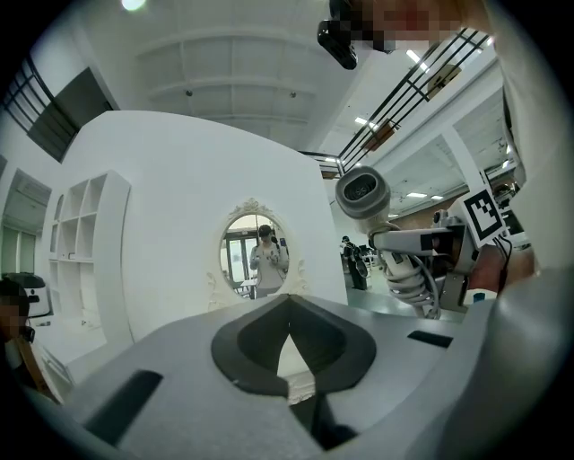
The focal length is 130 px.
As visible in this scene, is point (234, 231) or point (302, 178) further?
point (302, 178)

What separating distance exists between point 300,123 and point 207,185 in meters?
5.003

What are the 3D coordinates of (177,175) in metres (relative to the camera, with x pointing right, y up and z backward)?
(-0.827, 0.400, -0.817)

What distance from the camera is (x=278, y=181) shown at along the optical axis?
1014 mm

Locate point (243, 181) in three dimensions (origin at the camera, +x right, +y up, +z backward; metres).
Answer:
(-0.319, 0.349, -0.937)

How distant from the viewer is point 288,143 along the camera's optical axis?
16.559 feet

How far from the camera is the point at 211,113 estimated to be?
3.259 meters

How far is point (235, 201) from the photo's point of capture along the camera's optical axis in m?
0.883

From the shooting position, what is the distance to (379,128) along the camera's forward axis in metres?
2.254

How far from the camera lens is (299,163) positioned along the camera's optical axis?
1.135m

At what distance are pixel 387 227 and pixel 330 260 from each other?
2.888ft

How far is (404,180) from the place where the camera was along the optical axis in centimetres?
265.0

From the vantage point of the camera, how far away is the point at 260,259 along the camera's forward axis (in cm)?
91.2

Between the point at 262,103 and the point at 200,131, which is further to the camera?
the point at 262,103

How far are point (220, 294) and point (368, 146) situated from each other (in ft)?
12.881

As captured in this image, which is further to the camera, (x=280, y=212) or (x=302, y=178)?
(x=302, y=178)

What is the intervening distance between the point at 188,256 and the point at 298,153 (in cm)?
122.0
